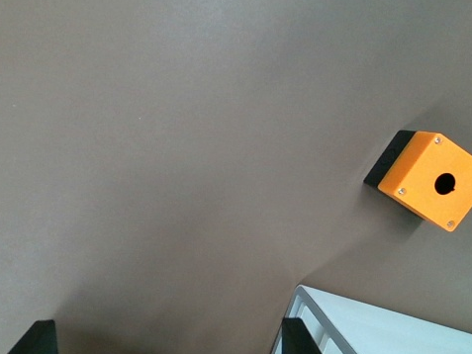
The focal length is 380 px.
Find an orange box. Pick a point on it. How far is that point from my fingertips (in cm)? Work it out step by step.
Where the fingertips would meet: at (169, 325), depth ≈ 16.4 cm
Orange box: at (433, 180), depth ≈ 36.7 cm
Forward = object depth - fingertip depth = 36.7 - 16.4 = 20.3 cm
Right of the fingertips ≈ 24.2 cm
Down from the fingertips ≈ -6.6 cm
Straight-line distance = √(forward² + right² + down²) = √(20.3² + 24.2² + (-6.6)²) = 32.3 cm
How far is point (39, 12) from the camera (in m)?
0.38
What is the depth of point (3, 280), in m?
0.43
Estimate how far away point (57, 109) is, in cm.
39.5
